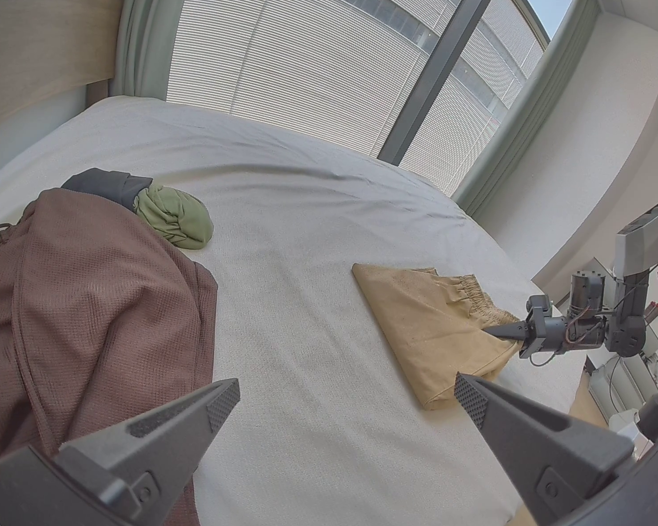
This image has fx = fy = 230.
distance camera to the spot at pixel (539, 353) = 42.7 cm
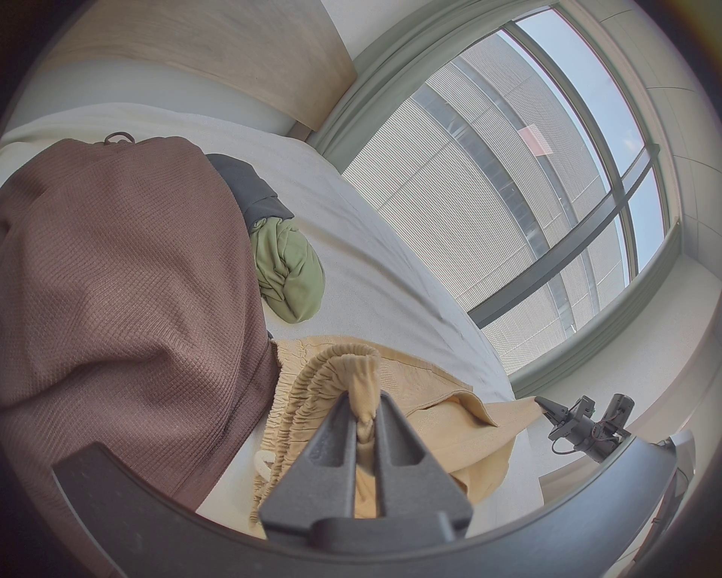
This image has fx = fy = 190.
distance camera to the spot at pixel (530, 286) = 107.2 cm
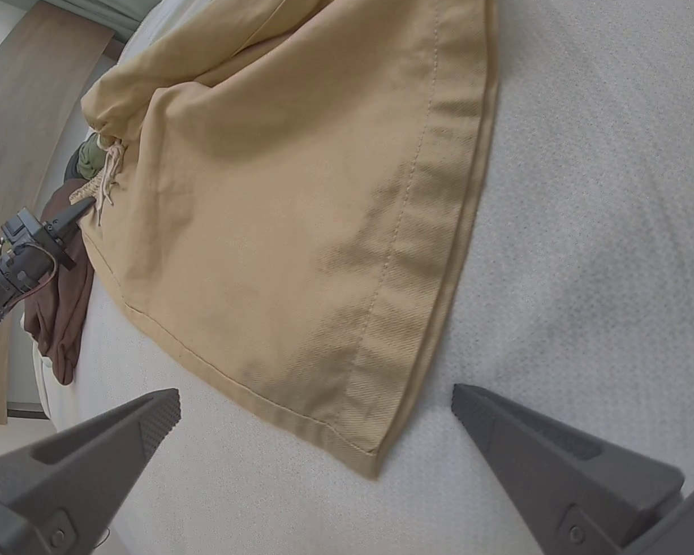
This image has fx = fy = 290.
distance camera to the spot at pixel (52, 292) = 32.3 cm
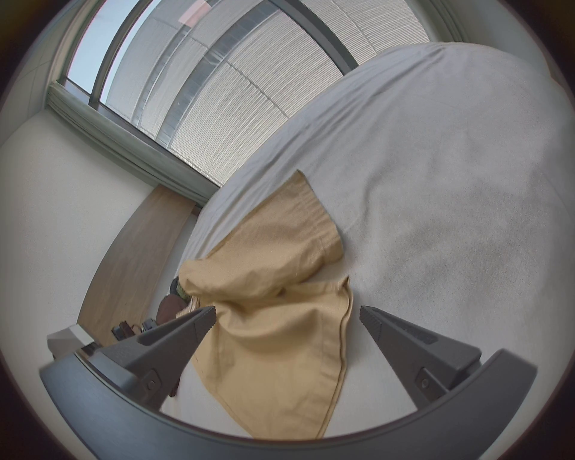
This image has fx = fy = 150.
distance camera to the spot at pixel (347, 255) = 15.8 cm
